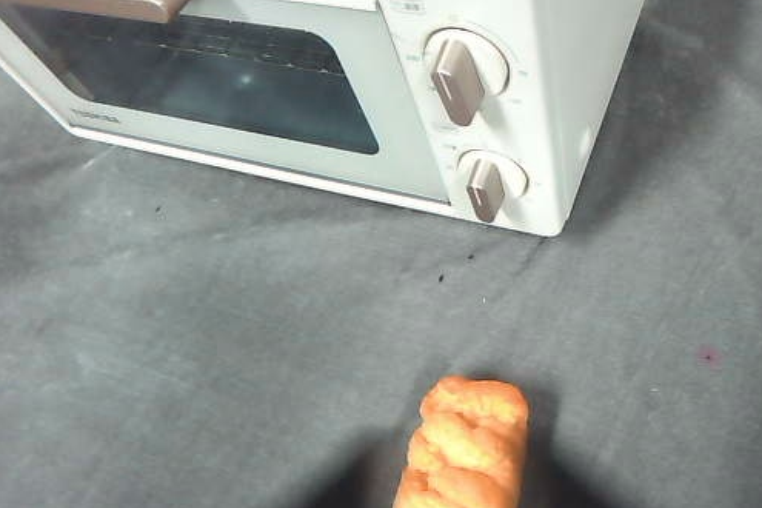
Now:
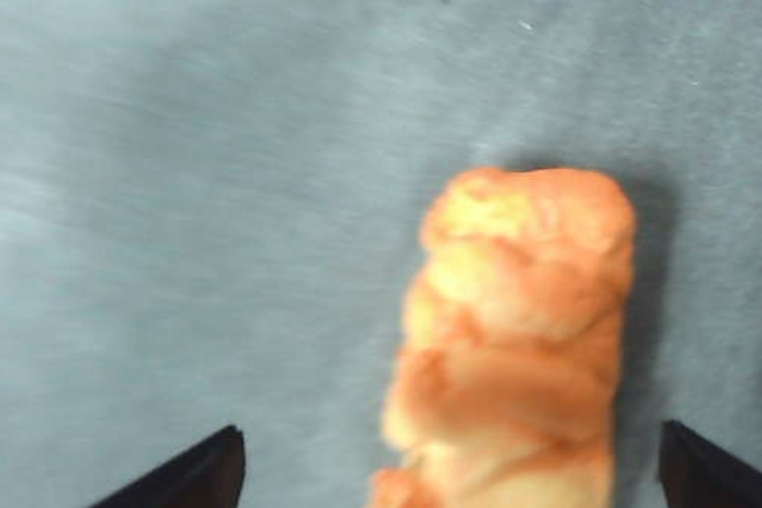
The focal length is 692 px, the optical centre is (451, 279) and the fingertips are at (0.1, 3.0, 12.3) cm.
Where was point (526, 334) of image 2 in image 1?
[469, 462]
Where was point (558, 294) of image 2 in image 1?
[487, 444]
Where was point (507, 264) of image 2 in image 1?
[462, 426]
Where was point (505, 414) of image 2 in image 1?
[455, 504]
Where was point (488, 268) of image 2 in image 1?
[453, 428]
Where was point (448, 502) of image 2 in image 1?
out of view
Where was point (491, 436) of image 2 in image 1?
out of view
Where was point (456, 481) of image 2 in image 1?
out of view
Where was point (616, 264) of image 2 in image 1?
[517, 432]
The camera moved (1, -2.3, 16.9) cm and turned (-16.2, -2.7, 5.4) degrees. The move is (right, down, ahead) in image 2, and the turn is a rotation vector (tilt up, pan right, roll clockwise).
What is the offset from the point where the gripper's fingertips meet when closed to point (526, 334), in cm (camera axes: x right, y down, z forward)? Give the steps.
Match in image 1: (469, 462)
Lens distortion: small
Corrected for the turn = (469, 462) rotated by (16.2, 2.7, -5.4) degrees = (508, 259)
Shift in y = 259 - 334 = -75 px
Pixels from centre = 259 - 279 = -20 px
Depth = (focal length × move down - pixels from centre × move ahead) / shift = (692 × (-2.3) - (-20) × 16.9) / (-75) = (-1591.6 - (-338)) / (-75) = -1253.6 / (-75) = 16.7 cm
Right of the camera = (x - centre x) × depth / focal length = (526 - 451) × 16.7 / 692 = 1.8 cm
Down from the camera = (y - centre y) × depth / focal length = (334 - 279) × 16.7 / 692 = 1.3 cm
Offset = (right, down, depth) - fingertips = (1.8, 1.3, 16.7) - (0.1, 3.0, 12.3) = (1.7, -1.7, 4.4) cm
Would closing now pinch that exact spot? no
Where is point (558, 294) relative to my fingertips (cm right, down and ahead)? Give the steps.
Match in image 1: (487, 444)
Lens distortion: small
Corrected for the turn = (487, 444) rotated by (16.2, 2.7, -5.4) degrees = (525, 240)
Shift in y = 240 - 294 = -54 px
Pixels from centre = 240 - 279 = -39 px
Depth = (focal length × move down - pixels from centre × move ahead) / shift = (692 × (-2.3) - (-39) × 16.9) / (-54) = (-1591.6 - (-659.1)) / (-54) = -932.5 / (-54) = 17.3 cm
Right of the camera = (x - centre x) × depth / focal length = (558 - 451) × 17.3 / 692 = 2.7 cm
Down from the camera = (y - centre y) × depth / focal length = (294 - 279) × 17.3 / 692 = 0.4 cm
Offset = (right, down, depth) - fingertips = (2.7, 0.4, 17.3) - (0.1, 3.0, 12.3) = (2.6, -2.6, 5.0) cm
Would closing now pinch that exact spot? no
